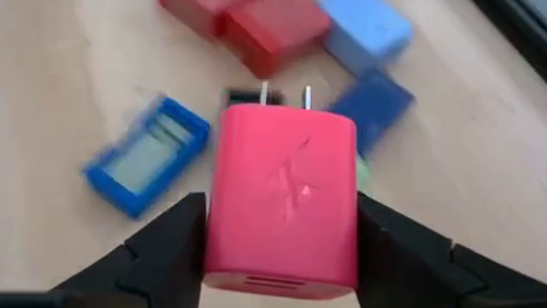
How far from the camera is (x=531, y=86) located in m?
0.305

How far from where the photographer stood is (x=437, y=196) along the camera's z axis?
242 millimetres

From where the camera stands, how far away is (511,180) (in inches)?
10.15

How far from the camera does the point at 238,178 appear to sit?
0.292 ft

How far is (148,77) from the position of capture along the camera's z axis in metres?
0.243

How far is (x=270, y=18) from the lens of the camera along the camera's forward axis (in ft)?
0.822

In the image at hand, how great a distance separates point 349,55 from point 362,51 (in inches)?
0.44

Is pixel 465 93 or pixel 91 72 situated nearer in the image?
pixel 91 72

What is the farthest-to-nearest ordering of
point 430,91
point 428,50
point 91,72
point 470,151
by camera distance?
point 428,50 → point 430,91 → point 470,151 → point 91,72

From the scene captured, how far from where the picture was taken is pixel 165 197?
0.682 ft

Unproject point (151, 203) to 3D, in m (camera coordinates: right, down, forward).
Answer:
(-0.061, 0.025, 0.201)

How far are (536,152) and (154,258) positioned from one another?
0.274 m

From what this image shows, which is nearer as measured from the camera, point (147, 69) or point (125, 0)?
point (147, 69)

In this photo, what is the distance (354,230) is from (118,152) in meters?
0.145

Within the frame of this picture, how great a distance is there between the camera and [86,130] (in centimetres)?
21.7

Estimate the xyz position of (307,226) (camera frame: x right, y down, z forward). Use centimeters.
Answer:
(0.7, 1.5, 8.8)

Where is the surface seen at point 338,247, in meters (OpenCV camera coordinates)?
(0.013, 0.019, 0.088)

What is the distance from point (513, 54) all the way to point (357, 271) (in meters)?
0.291

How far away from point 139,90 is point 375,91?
139 millimetres

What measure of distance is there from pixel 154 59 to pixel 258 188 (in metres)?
0.190

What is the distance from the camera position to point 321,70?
27.4 cm

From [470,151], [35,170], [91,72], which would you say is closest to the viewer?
[35,170]

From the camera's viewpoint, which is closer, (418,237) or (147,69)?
(418,237)
